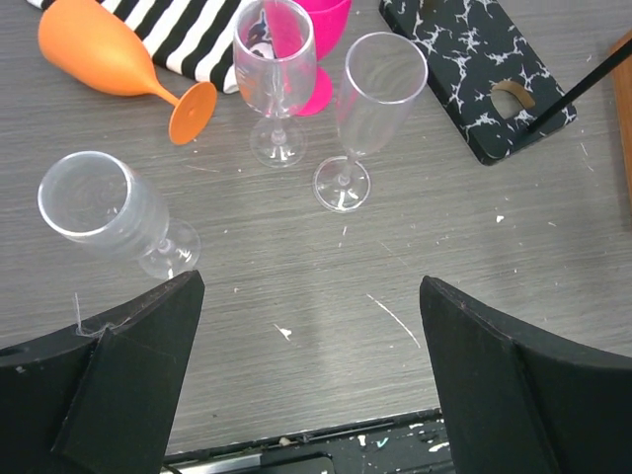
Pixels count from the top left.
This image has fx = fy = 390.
Measured along the approach axis, the fingertips are short of the striped cloth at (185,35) by forty-one centimetres.
Centering the tool tip on the striped cloth calls for a sideways translation of sixteen centimetres left.
The pink goblet sits twenty-six centimetres from the gripper's fingertips.
